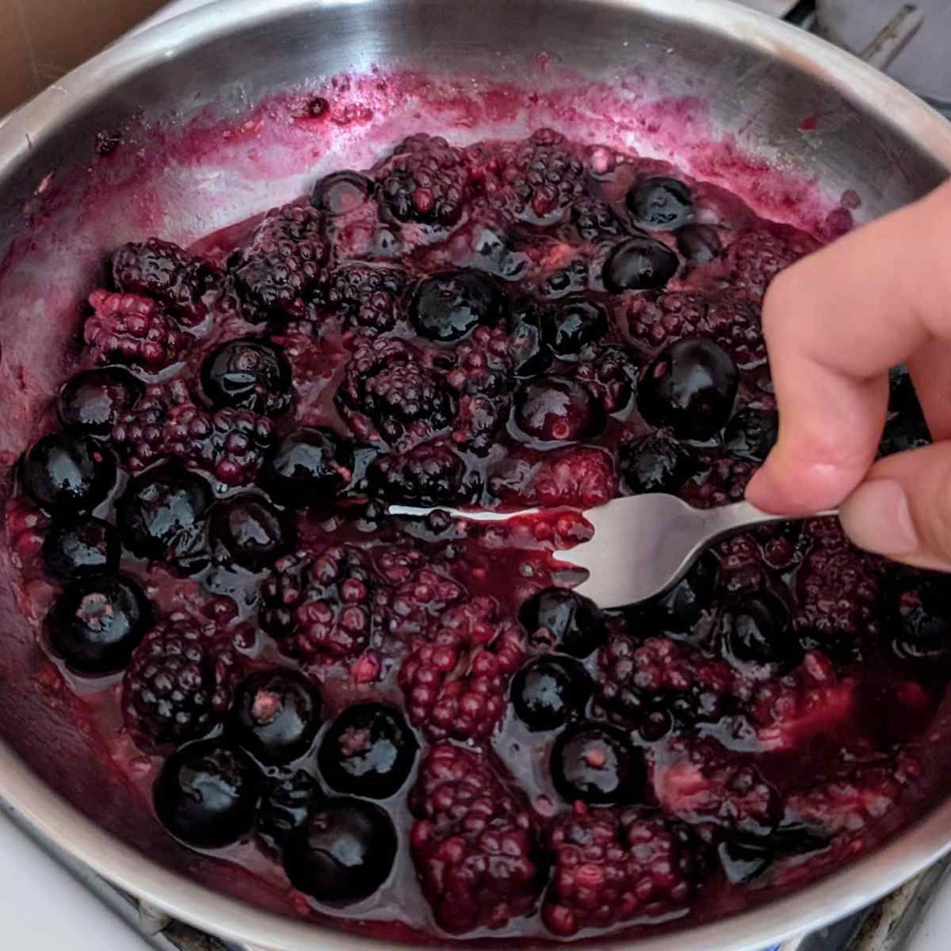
The breadth of the blackberry seen at (471,842) is about 1.9 centimeters.
The whole blueberry seen at (341,850) measures 1.8 centimeters across.
A string stretched from the metal fork seen at (640,542) to the blackberry seen at (471,842) would measure 6.1 centimeters.
The real-world length of the blackberry seen at (471,842) comes to approximately 2.9 centimeters.
